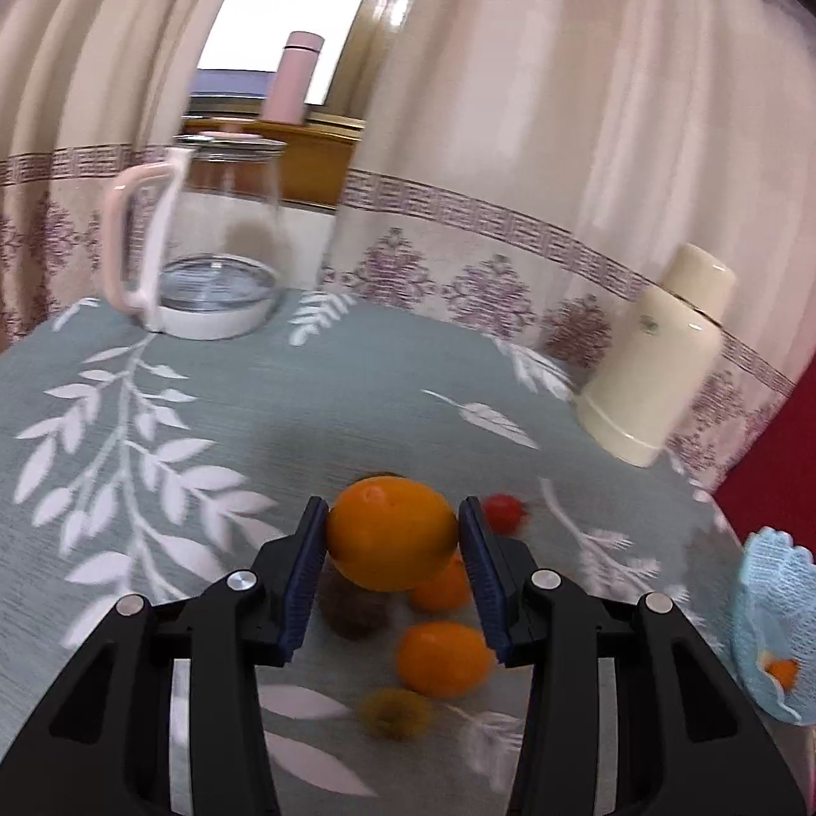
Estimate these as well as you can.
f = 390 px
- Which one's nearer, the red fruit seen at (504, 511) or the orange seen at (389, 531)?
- It's the orange.
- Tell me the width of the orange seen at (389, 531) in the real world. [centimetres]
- Maybe 3.9 centimetres.
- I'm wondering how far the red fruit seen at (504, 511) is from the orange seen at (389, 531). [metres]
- approx 0.148 metres
